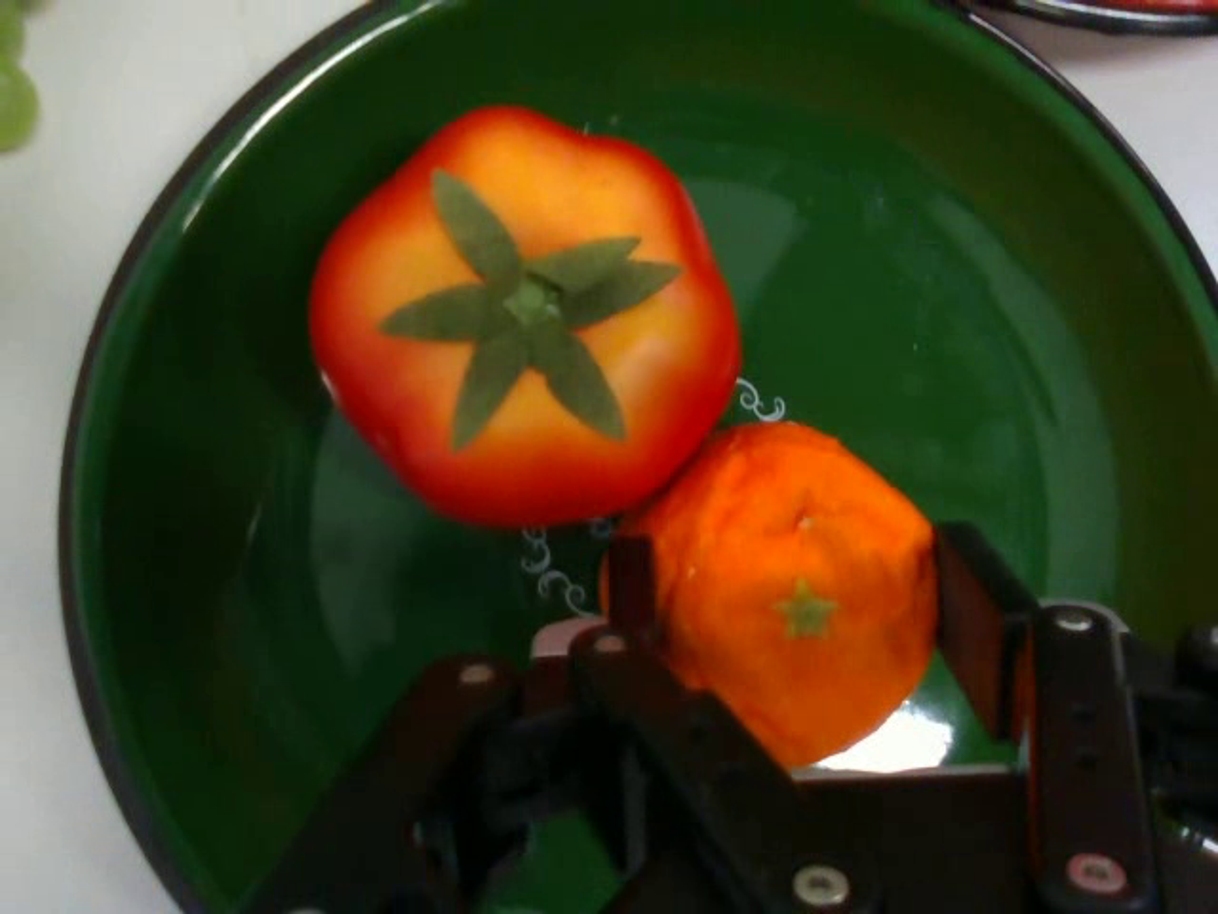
Can I get the width of the tomato at <526, 332>?
68 mm
Measure the tomato at <526, 332> to the green plate at <975, 294>, straight line.
106 mm
Out of the tomato at <526, 332> and the green plate at <975, 294>, which one is the farther away?
the green plate
